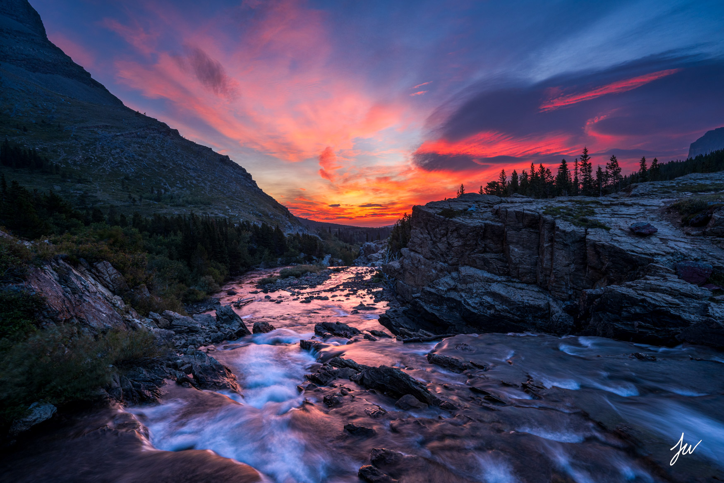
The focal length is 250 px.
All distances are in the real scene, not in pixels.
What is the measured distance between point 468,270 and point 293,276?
39440 mm

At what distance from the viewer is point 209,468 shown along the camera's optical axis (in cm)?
635

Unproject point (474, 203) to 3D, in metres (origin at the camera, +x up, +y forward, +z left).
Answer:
(5.15, 33.69, -15.08)

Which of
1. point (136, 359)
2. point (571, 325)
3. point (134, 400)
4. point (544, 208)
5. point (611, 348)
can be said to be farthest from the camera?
point (544, 208)

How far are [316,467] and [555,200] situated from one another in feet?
118

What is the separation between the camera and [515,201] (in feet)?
106

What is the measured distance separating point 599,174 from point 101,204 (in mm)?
134365

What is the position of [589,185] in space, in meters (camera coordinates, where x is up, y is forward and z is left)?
(12.77, 57.16, -51.68)

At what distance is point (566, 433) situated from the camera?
7.59m

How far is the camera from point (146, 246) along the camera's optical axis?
1533 inches

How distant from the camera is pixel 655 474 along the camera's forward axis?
607 cm

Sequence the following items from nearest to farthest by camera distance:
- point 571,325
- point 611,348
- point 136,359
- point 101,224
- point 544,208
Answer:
1. point 136,359
2. point 611,348
3. point 571,325
4. point 544,208
5. point 101,224

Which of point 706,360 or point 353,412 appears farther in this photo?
point 706,360

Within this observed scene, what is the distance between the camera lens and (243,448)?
24.5 ft

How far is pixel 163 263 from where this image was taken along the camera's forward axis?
33156mm

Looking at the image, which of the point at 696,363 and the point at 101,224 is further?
the point at 101,224

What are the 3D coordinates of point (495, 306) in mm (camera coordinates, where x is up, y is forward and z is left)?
(-5369, 20688, -10992)

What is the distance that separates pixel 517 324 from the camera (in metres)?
20.0

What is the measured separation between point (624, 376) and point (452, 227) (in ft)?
64.7

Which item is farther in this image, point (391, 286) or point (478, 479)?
point (391, 286)

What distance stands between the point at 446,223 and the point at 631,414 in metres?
22.9

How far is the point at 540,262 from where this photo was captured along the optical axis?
22234 millimetres

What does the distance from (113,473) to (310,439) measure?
4695mm
